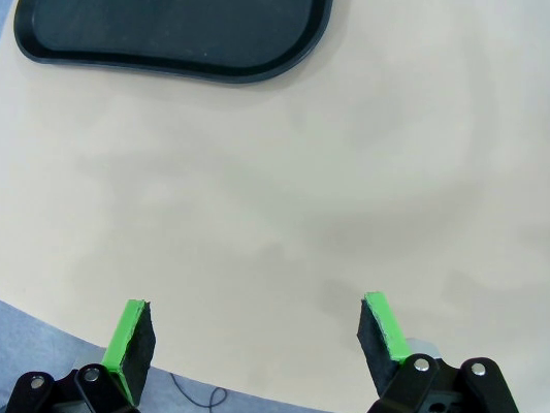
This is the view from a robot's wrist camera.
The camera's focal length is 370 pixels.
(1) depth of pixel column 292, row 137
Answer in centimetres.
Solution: In this image, the depth of pixel column 292, row 137 is roughly 23.7 cm.
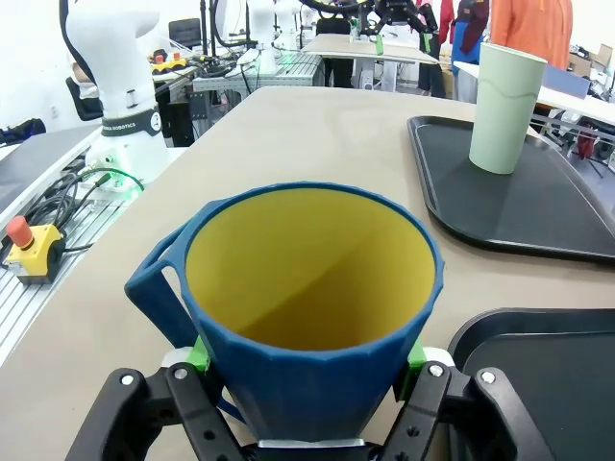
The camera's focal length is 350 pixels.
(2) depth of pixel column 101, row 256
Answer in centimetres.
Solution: In this image, the depth of pixel column 101, row 256 is roughly 27.6 cm.
